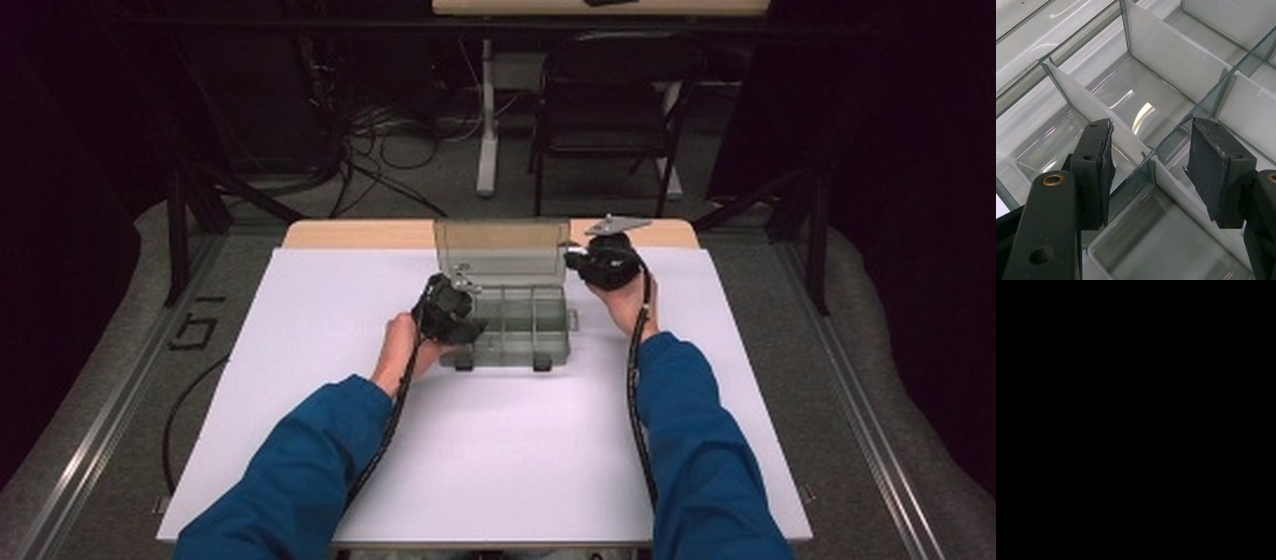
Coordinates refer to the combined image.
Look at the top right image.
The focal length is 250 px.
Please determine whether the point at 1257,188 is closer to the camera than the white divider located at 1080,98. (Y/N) Y.
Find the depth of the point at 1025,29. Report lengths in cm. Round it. The depth is 18 cm.
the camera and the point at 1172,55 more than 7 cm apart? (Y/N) Y.
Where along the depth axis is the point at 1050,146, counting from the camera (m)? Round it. I'd estimate 0.14 m.
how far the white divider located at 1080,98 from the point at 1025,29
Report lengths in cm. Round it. 9 cm
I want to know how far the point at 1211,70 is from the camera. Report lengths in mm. It's 110 mm away.
